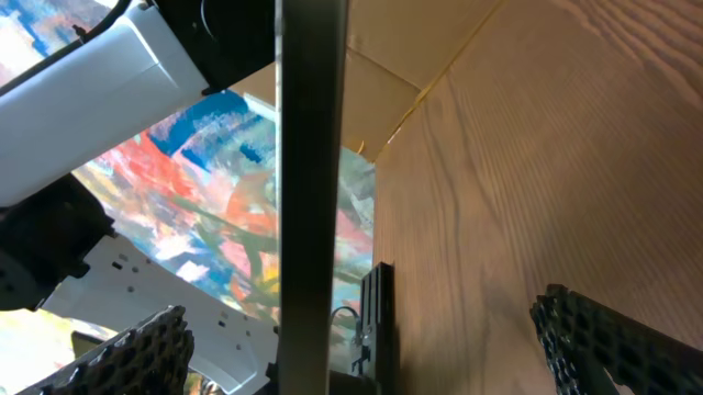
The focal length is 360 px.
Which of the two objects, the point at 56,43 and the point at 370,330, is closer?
the point at 370,330

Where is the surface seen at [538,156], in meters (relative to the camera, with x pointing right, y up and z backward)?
(0.201, 0.042, -0.373)

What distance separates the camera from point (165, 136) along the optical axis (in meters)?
0.908

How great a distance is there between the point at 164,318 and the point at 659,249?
0.964 feet

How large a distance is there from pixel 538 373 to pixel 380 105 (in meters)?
0.734

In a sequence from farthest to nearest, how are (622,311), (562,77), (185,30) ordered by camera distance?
(562,77) > (622,311) > (185,30)

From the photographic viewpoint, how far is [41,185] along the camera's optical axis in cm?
24.3

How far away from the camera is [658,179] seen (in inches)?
10.07

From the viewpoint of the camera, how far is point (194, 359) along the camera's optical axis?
31.1 centimetres

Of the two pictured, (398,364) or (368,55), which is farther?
(368,55)

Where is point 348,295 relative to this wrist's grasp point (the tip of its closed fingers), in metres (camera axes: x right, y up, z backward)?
(0.002, -0.327, -1.199)

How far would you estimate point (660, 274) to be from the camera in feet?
0.752

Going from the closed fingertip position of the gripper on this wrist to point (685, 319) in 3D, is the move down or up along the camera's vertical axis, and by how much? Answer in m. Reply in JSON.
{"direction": "down", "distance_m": 0.038}

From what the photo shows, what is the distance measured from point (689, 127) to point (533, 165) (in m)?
0.134

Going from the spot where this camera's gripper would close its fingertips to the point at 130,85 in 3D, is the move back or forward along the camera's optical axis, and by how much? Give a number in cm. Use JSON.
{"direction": "forward", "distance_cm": 10.4}

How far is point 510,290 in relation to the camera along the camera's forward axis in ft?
1.091

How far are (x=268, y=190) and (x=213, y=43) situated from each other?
32.51 inches

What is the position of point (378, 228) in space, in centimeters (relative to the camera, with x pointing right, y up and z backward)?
(5.7, -6.2, -67.2)

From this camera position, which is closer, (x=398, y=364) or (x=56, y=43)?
(x=398, y=364)

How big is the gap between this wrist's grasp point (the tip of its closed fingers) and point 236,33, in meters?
0.161

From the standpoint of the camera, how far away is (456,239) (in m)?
0.441

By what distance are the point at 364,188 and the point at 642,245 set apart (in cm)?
72.5

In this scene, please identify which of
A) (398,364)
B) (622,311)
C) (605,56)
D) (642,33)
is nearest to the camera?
(622,311)

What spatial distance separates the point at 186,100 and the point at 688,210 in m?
0.324

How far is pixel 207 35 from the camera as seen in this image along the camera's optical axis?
0.605 feet

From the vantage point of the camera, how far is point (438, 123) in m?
0.626

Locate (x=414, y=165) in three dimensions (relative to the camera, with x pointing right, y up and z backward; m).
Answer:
(0.121, 0.056, -0.649)
